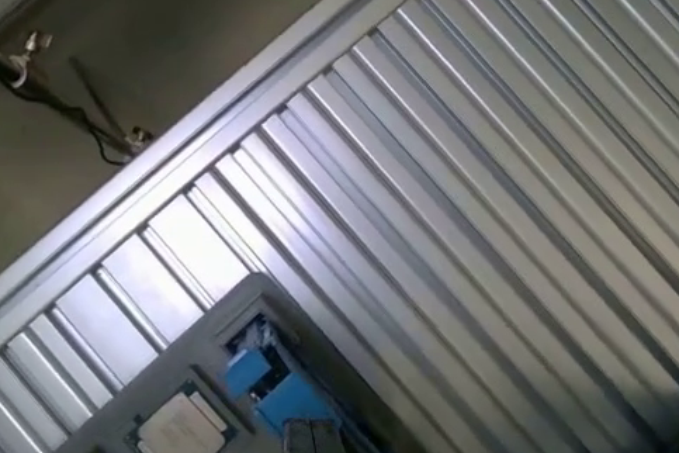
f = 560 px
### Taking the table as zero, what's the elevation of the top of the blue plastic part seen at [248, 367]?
Its top is 6.5 inches up.

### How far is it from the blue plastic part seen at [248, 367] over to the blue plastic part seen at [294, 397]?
About 0.8 inches, straight-line.

